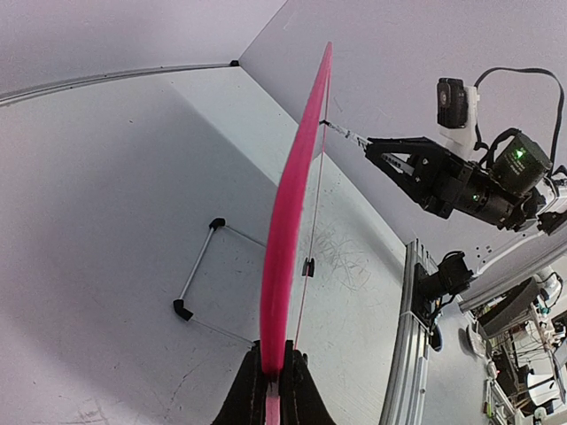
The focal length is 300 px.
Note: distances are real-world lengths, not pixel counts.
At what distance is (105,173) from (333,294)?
0.39 meters

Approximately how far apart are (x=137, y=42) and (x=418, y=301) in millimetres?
802

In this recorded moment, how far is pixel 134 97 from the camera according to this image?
17.58 inches

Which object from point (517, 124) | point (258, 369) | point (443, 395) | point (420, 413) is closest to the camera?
point (258, 369)

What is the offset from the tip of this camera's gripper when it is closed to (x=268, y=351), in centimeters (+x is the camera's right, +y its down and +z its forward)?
(-0.2, -1.4, -2.1)

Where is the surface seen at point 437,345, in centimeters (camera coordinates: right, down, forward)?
(37.8, 32.5, 58.7)

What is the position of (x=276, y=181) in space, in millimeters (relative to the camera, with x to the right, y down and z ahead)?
(2, -47, 569)

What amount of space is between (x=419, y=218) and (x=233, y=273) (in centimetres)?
62.9

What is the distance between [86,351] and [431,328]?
677 millimetres

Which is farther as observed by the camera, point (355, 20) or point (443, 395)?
point (355, 20)

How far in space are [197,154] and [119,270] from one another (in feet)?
0.79

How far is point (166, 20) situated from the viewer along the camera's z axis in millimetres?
464

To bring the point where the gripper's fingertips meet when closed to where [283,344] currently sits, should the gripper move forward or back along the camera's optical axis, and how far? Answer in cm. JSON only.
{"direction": "back", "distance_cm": 2.0}

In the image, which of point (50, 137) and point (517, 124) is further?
point (517, 124)

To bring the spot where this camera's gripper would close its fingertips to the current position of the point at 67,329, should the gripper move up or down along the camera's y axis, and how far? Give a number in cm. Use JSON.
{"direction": "down", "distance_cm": 6.1}

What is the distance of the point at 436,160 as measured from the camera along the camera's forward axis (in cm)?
28.5

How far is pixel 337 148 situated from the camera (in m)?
0.81

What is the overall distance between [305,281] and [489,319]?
1.29 meters

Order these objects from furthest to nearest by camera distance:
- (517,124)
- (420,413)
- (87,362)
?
(517,124)
(420,413)
(87,362)

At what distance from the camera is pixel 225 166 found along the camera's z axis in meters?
0.50

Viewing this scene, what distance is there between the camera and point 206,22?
0.56 meters

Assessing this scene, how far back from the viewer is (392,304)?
0.59m

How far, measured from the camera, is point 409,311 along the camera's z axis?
23.31 inches

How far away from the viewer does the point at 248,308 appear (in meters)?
0.36

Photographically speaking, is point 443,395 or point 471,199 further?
point 443,395

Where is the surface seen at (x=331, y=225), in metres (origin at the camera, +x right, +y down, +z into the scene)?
(0.114, 0.037, 0.610)

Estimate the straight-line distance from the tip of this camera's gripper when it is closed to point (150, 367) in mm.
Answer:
222
